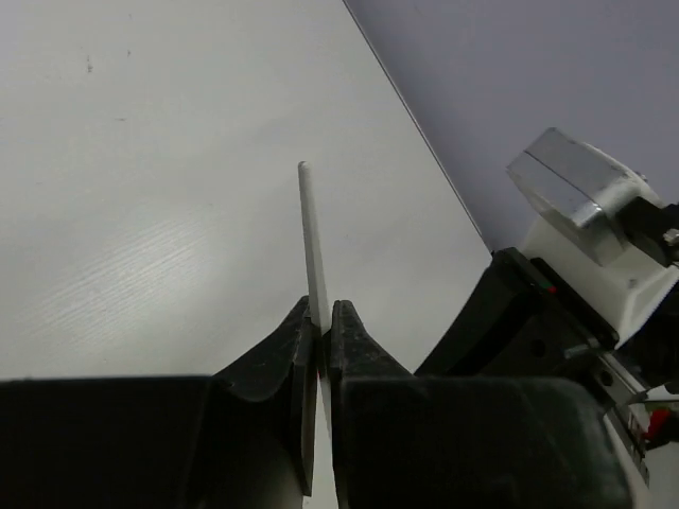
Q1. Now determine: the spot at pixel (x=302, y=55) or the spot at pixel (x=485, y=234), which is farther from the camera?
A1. spot at pixel (x=485, y=234)

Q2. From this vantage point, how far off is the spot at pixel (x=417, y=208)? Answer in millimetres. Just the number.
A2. 624

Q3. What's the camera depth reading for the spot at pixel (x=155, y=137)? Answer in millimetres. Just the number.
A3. 383

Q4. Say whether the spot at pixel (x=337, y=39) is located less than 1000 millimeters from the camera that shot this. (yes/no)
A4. Yes.

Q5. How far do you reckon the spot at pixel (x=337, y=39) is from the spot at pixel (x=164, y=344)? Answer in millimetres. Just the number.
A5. 508

